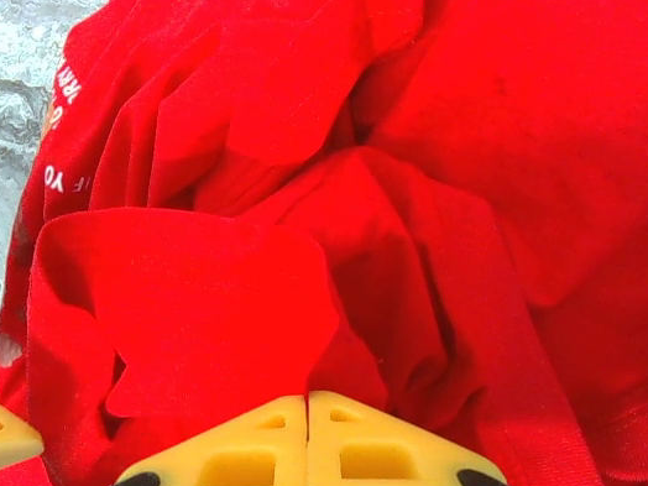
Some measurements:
**How far from the camera would you say the shirt at (200,309) is in millimeters? Answer in a sentence.**
The camera is separated from the shirt at (200,309) by 117 millimeters.

**Of point (0,10) and point (317,144), which lies nearer to the camera? Answer in a sentence.**
From the camera's viewpoint, the closer of point (0,10) and point (317,144) is point (317,144).

**what is distance between the shirt at (200,309) and point (317,144)
[millimeters] Answer in a sentence.**
The distance from the shirt at (200,309) to point (317,144) is 59 millimeters.

**I'd like to know the distance between point (0,10) and point (376,448). [millimeters] Answer in a sentence.**
Between point (0,10) and point (376,448), the distance is 418 millimeters.

